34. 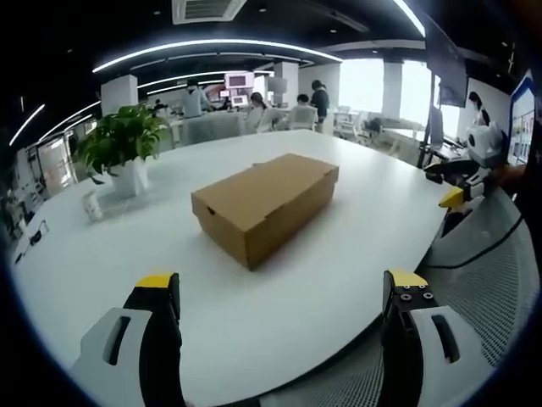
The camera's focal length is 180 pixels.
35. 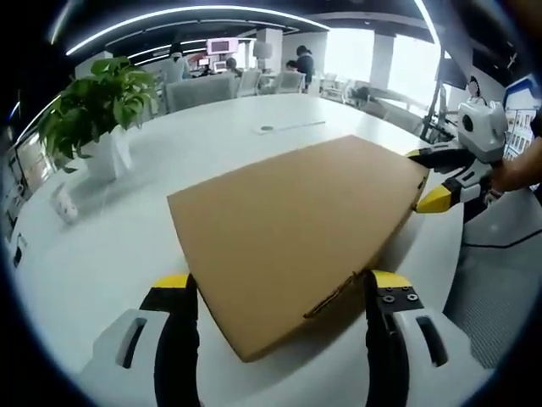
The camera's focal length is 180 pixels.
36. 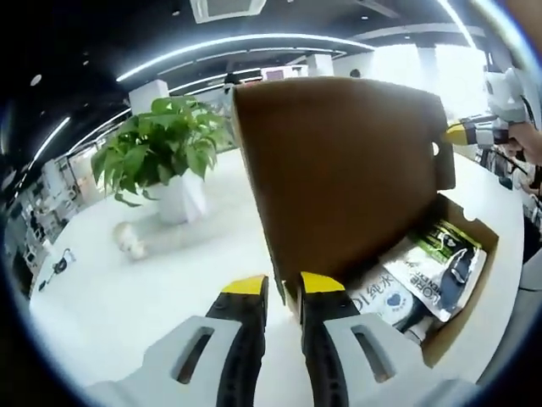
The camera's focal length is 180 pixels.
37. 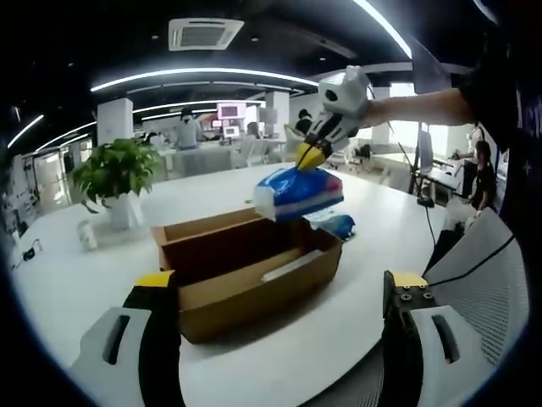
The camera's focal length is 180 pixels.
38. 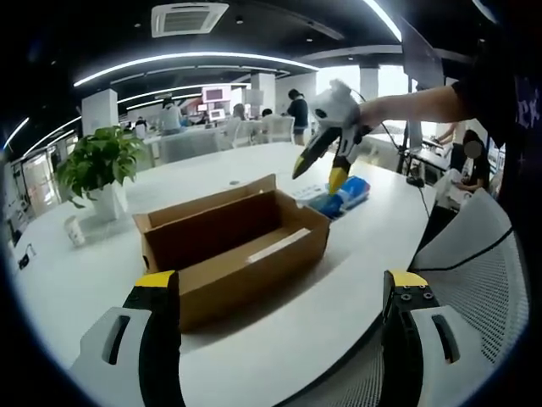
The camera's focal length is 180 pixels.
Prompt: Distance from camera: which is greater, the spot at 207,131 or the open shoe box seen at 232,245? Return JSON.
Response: {"result": "spot at 207,131"}

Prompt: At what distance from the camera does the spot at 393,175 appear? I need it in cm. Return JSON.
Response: {"result_cm": 74.2}

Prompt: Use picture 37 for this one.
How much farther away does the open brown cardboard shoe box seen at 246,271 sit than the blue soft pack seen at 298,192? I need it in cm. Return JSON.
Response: {"result_cm": 7.8}

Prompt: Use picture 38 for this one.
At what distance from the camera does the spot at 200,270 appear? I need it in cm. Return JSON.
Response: {"result_cm": 28.9}

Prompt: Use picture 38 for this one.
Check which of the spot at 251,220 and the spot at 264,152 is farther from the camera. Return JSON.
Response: {"result": "spot at 264,152"}

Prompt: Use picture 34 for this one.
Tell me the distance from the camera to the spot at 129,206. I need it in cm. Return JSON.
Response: {"result_cm": 42.2}

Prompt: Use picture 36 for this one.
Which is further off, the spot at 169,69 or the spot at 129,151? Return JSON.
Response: {"result": "spot at 169,69"}

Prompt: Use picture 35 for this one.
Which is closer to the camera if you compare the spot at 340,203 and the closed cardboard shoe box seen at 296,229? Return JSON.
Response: {"result": "closed cardboard shoe box seen at 296,229"}

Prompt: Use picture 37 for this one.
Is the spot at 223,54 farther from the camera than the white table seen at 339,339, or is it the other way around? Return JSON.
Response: {"result": "spot at 223,54"}

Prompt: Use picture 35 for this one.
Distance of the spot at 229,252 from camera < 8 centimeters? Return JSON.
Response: {"result": false}

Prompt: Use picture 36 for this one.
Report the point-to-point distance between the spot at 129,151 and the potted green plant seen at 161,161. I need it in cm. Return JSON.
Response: {"result_cm": 7.7}

